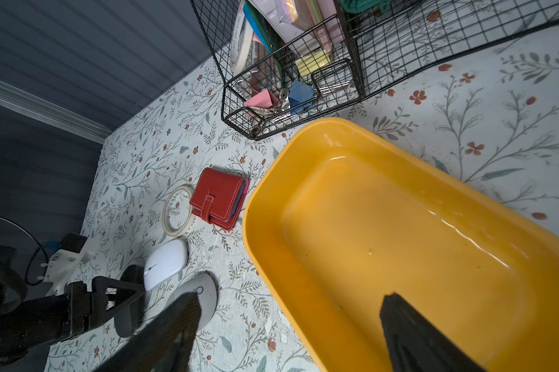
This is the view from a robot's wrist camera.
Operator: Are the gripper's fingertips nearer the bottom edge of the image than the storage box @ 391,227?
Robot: Yes.
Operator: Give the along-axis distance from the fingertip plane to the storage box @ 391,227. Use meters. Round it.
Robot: About 0.11 m.
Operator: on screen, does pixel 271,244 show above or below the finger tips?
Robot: Above.
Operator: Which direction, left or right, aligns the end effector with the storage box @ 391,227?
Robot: Right!
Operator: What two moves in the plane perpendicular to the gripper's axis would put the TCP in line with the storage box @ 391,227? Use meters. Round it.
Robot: 0.10 m right, 0.05 m down.
